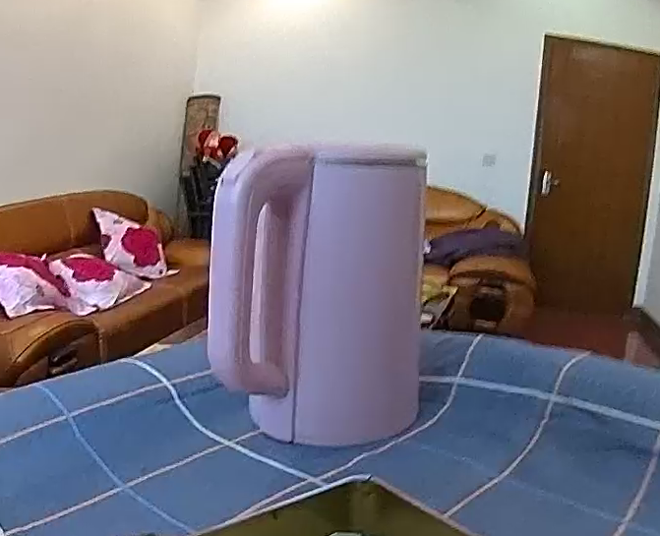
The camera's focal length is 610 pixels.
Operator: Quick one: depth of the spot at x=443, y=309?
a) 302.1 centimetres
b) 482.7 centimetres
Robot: a) 302.1 centimetres
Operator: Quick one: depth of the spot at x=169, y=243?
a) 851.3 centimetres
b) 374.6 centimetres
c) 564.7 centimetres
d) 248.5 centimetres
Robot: b) 374.6 centimetres
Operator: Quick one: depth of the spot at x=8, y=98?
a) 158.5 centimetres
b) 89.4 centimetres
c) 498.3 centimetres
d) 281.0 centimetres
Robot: d) 281.0 centimetres
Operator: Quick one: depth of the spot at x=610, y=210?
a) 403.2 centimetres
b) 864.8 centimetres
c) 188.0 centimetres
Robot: a) 403.2 centimetres
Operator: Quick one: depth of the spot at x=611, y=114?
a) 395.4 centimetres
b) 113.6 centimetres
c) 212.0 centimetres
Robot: a) 395.4 centimetres
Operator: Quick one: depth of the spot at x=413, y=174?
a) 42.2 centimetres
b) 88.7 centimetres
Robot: a) 42.2 centimetres
